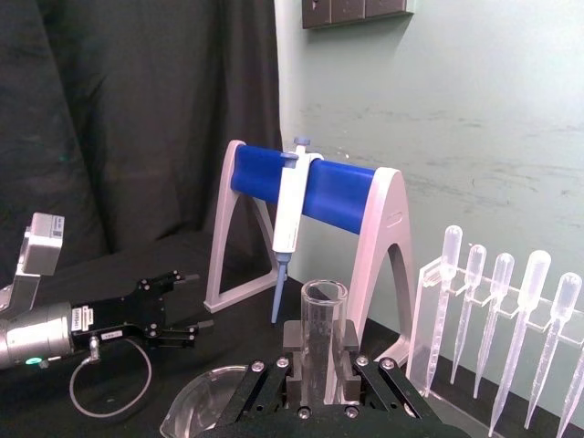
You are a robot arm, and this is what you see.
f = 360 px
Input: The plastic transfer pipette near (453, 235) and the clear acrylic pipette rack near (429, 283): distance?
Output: It's about 0.051m.
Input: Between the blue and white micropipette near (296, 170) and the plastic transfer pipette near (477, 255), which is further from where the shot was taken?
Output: The blue and white micropipette is deeper.
